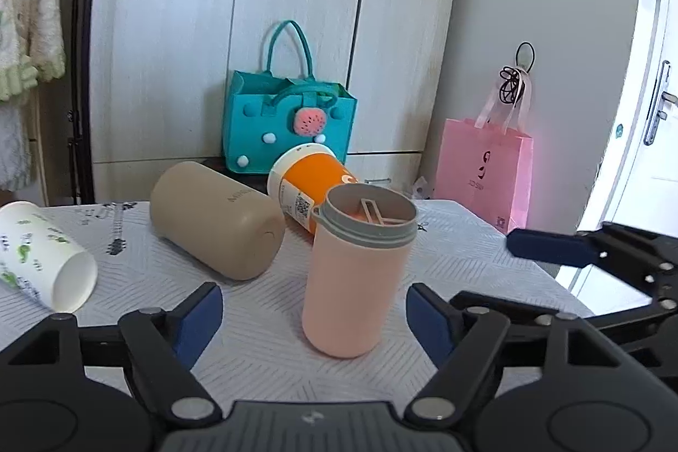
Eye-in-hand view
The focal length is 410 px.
Input: Sweeping your eyes left to right across the picture, which one do you see second, the pink bottle seen at x=367, y=225 or the white leaf-print paper cup seen at x=26, y=250?
Output: the pink bottle
Input: Someone directly in front of the camera, looking back at it, wants to face the tan bottle seen at x=230, y=225. Should they turn left or right?
Output: right
Input: Placing cropped thumbnails of the orange cup seen at x=306, y=171 and the white leaf-print paper cup seen at x=26, y=250 side by side in their original left-to-right order, which would be at the left end, the orange cup seen at x=306, y=171 or the white leaf-print paper cup seen at x=26, y=250?
Output: the white leaf-print paper cup
Input: If the photo is trimmed a little at a time from the bottom, which of the orange cup seen at x=306, y=171 or the white leaf-print paper cup seen at x=26, y=250 gets cut off first?
Output: the white leaf-print paper cup
Input: Suppose the image were accidentally flipped left-to-right. On which side of centre would the tan bottle seen at x=230, y=225 then be, right or left?
Output: right
